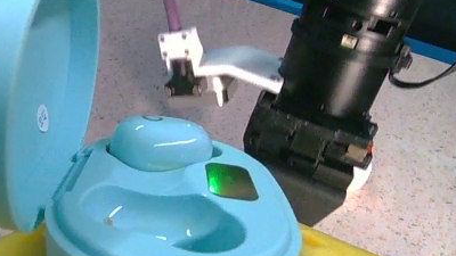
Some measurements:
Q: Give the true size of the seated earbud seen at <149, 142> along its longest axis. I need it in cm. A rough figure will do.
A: I'd guess 2 centimeters.
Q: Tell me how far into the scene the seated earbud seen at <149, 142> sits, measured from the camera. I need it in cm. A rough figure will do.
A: Maybe 8 centimeters.
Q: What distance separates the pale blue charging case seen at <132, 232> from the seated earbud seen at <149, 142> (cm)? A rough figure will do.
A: I'd say 2 centimeters.
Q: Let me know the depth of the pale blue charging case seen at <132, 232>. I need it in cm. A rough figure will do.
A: About 6 centimeters from the camera.
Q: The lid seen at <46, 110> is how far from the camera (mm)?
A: I'd say 91 millimeters.
